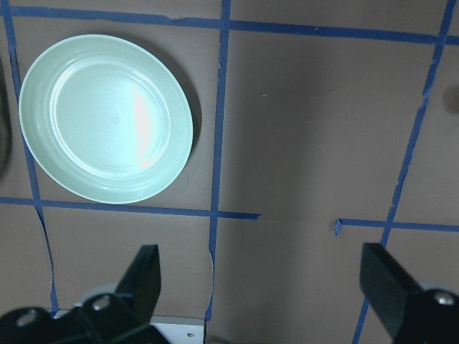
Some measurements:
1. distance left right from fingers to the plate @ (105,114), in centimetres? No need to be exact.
17 cm left
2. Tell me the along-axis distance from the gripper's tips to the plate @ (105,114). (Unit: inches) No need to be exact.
10 in
